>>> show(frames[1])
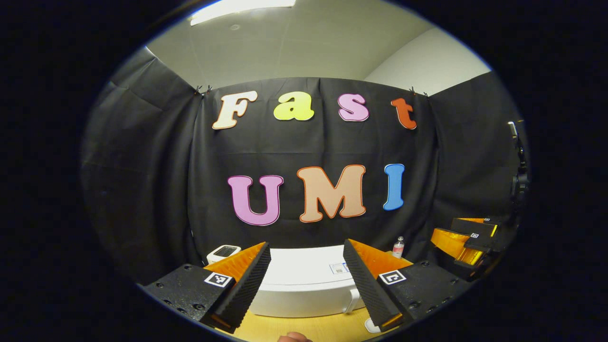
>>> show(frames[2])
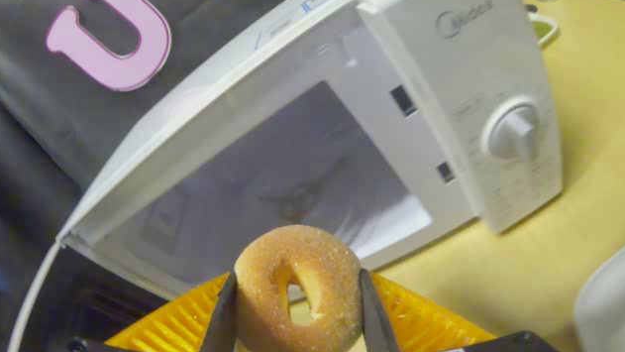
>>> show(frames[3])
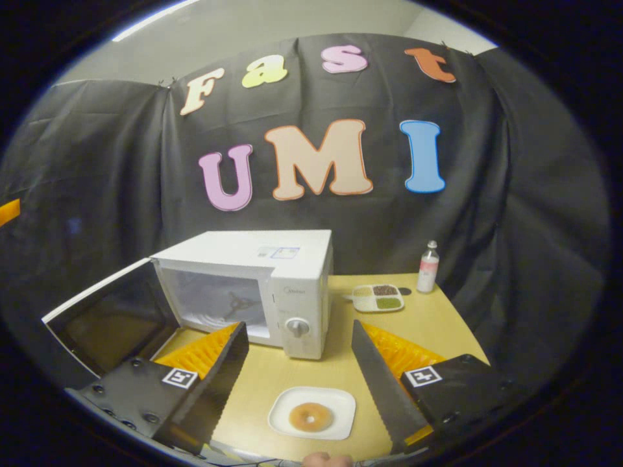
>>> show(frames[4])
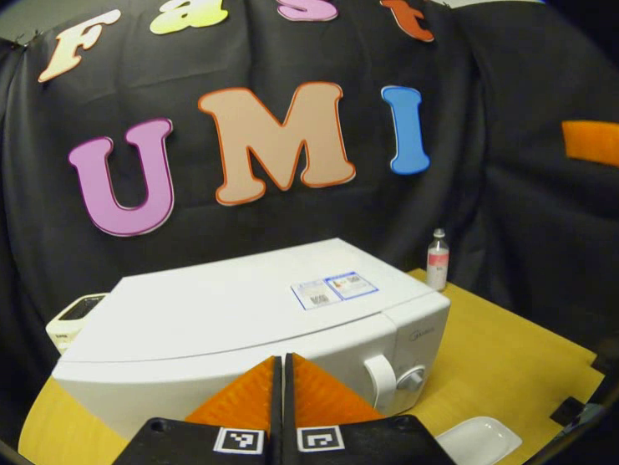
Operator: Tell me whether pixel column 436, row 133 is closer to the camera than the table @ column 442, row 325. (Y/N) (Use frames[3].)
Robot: N
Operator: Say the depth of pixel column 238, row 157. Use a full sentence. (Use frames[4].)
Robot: From the lens, pixel column 238, row 157 is about 22.4in away.
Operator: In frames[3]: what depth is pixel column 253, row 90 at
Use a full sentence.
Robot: The scene depth at pixel column 253, row 90 is 25.6in.
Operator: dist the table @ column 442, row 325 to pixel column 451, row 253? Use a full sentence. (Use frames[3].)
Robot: The vector from the table @ column 442, row 325 to pixel column 451, row 253 has a length of 15.2in.
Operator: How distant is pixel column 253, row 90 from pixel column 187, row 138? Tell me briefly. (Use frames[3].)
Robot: Straight-line distance, pixel column 187, row 138 to pixel column 253, row 90: 15.4in.
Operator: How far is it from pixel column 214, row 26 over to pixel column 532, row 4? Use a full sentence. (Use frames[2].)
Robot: The distance separating pixel column 214, row 26 and pixel column 532, row 4 is roughly 24.3in.
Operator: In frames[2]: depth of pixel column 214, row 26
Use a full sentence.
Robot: Pixel column 214, row 26 appears at a camera distance of 20.0in.
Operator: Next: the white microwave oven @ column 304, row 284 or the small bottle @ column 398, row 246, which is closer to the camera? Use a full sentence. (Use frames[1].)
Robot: Of the white microwave oven @ column 304, row 284 and the small bottle @ column 398, row 246, the lower depth value goes to the white microwave oven.
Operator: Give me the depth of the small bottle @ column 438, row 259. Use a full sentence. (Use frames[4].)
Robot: Relative to the camera, the small bottle @ column 438, row 259 sits at a depth of 24.6in.
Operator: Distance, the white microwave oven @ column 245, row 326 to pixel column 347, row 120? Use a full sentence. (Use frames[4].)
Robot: The Euclidean distance from the white microwave oven @ column 245, row 326 to pixel column 347, row 120 measures 23.7in.
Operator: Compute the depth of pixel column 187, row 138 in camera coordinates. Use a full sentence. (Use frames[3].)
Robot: The estimated depth of pixel column 187, row 138 from the camera is 29.5in.
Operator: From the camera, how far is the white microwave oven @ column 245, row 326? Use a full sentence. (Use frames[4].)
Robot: The scene depth at the white microwave oven @ column 245, row 326 is 9.0in.
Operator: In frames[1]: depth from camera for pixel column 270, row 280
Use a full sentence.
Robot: By my estimate, pixel column 270, row 280 is 12.1in from the camera.
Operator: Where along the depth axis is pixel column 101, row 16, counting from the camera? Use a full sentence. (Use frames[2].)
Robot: The depth of pixel column 101, row 16 is 17.8in.
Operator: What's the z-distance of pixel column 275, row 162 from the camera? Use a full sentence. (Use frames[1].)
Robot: The estimated depth of pixel column 275, row 162 from the camera is 29.2in.
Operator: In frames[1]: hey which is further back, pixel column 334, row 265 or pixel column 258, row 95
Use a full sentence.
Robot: Of the two, pixel column 334, row 265 and pixel column 258, row 95, the farther is pixel column 258, row 95.
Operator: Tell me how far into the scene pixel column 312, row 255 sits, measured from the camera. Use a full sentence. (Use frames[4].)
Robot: The distance between the lens and pixel column 312, row 255 is 15.7in.
